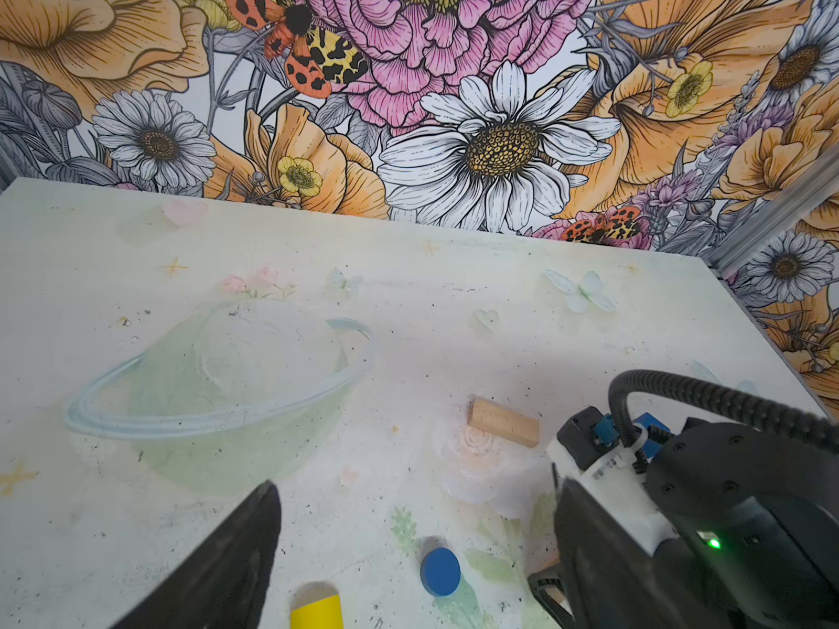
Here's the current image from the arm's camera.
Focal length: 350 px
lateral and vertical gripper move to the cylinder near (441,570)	right by 2 cm / down by 22 cm
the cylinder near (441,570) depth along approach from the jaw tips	10 cm
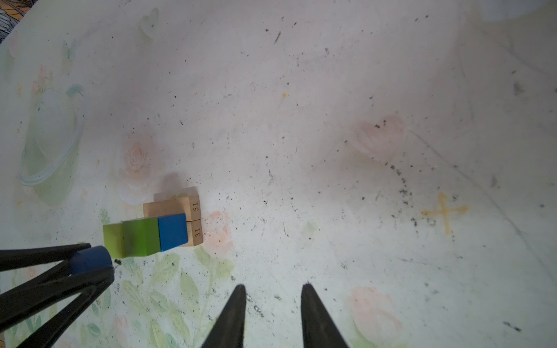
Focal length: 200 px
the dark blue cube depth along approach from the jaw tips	9 cm
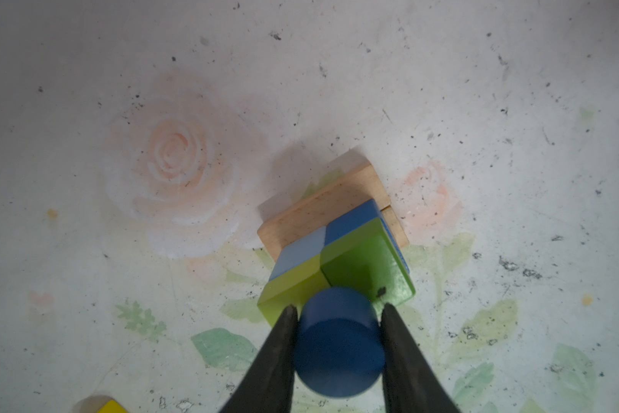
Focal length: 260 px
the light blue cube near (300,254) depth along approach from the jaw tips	4 cm
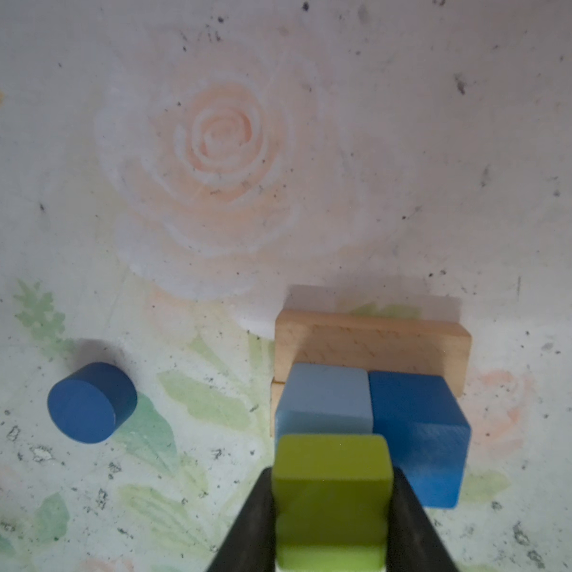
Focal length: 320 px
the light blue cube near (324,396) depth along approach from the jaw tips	2 cm
